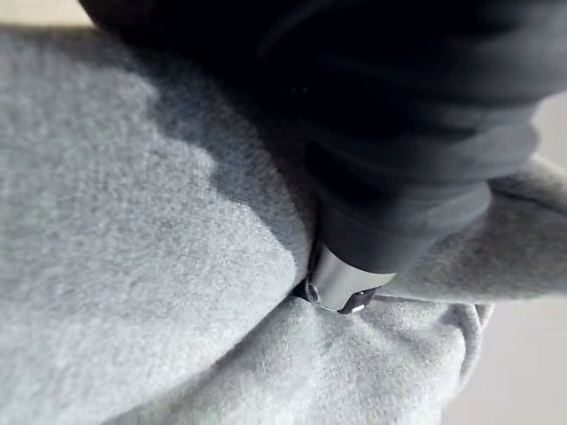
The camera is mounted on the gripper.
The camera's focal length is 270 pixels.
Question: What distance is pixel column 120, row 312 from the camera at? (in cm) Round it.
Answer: The camera is 6 centimeters from pixel column 120, row 312.

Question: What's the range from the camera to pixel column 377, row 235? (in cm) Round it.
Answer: Roughly 7 centimeters.

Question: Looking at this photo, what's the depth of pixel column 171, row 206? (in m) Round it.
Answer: The camera is 0.06 meters from pixel column 171, row 206.

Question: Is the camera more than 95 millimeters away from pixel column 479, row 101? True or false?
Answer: false

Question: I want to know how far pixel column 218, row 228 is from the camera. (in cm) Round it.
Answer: Estimated at 6 centimeters.

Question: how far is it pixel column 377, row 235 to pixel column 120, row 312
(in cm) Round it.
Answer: 6 centimeters

